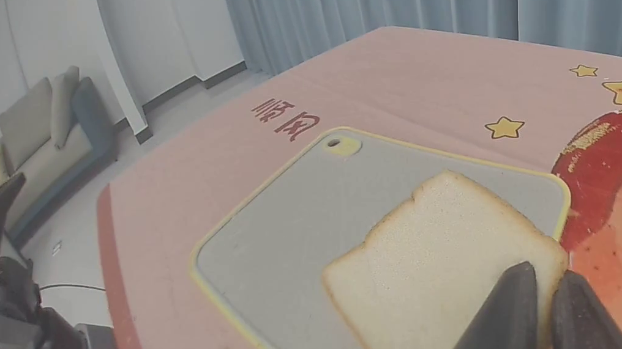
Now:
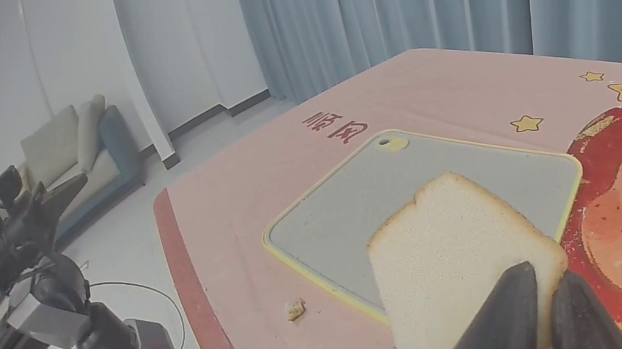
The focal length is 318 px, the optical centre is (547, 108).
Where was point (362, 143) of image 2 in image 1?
[309, 144]
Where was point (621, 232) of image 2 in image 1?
[617, 289]
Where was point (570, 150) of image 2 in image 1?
[556, 167]
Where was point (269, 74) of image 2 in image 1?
[245, 46]
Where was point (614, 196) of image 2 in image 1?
[610, 236]
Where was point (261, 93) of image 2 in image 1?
[237, 65]
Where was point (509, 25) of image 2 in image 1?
[494, 4]
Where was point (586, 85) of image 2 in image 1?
[577, 81]
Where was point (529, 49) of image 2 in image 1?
[514, 32]
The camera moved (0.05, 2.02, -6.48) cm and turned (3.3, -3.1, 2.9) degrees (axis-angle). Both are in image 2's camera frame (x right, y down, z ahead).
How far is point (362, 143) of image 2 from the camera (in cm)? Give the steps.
Match in image 1: (309, 144)
Lens distortion: too large to triangulate
Depth ≈ 35.3 cm
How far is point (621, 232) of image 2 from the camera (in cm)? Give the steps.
Match in image 1: (617, 289)
Lens distortion: too large to triangulate
Depth ≈ 22.4 cm
